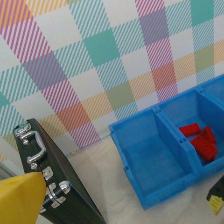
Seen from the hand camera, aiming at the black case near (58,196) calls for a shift down.
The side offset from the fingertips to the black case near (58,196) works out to 12.6 cm left.
